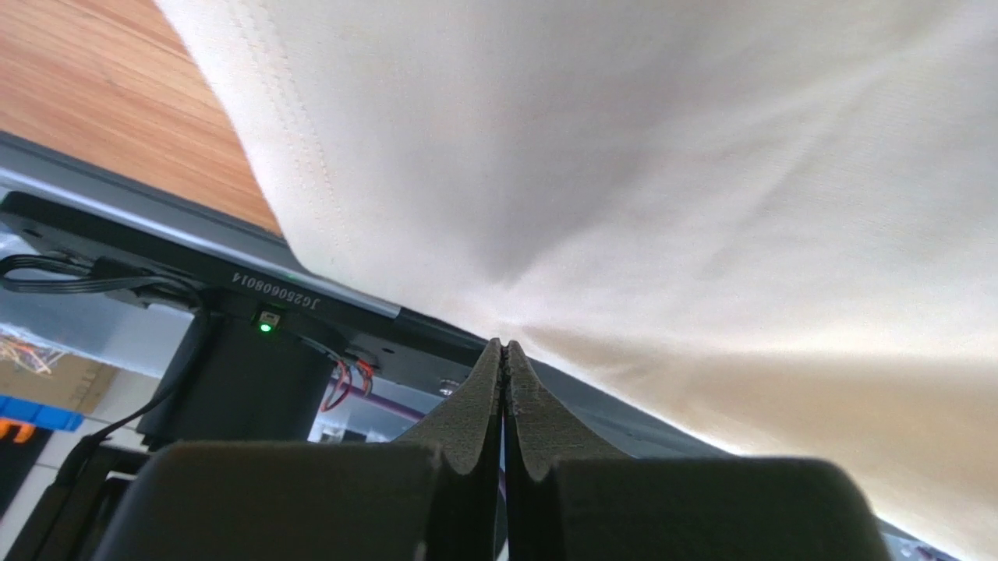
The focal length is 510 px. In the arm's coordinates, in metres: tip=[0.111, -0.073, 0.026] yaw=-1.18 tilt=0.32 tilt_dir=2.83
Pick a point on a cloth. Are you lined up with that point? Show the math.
Cloth: at (702, 176)
Spot straight below the gripper: (516, 293)
Error right in the image ≈ 0.036 m
Error up in the image ≈ 0.062 m
Image right, in the arm's axes = (cos(yaw), sin(yaw)) = (cos(-1.18), sin(-1.18)) = (0.381, -0.925)
Image up, in the arm's axes = (-sin(yaw), cos(yaw)) = (0.925, 0.381)
Move = error right * image right + error up * image up = 0.036 * (0.381, -0.925) + 0.062 * (0.925, 0.381) = (0.071, -0.010) m
Target = tip + move = (0.111, -0.073) + (0.071, -0.010) = (0.182, -0.083) m
Distance to move = sqrt(0.071^2 + (-0.010)^2) = 0.072 m
Lined up (within 0.02 m)? 0.072 >= 0.02, so no
